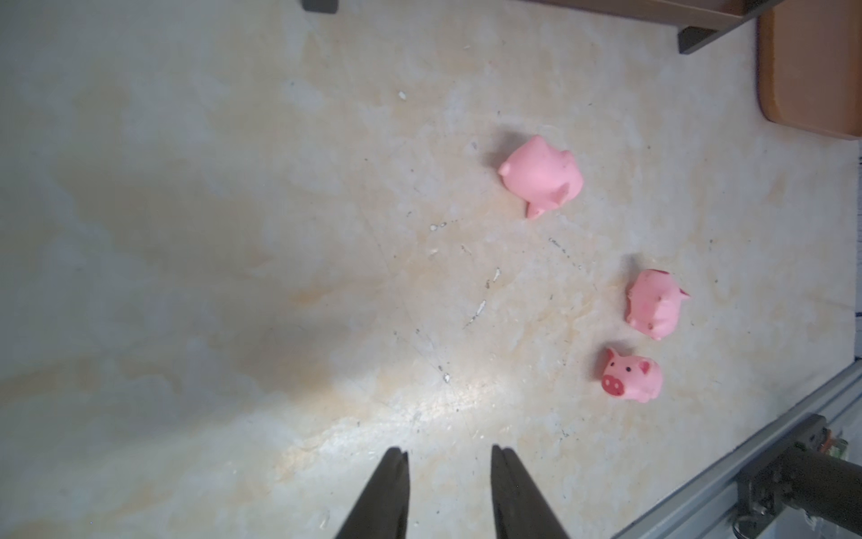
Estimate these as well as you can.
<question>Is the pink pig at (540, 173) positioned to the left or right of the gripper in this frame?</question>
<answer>right</answer>
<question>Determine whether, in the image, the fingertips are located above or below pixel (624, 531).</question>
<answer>above</answer>
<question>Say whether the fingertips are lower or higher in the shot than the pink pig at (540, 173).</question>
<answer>lower</answer>
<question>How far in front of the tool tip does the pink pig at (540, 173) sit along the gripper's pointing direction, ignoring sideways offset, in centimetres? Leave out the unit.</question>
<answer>10.5</answer>
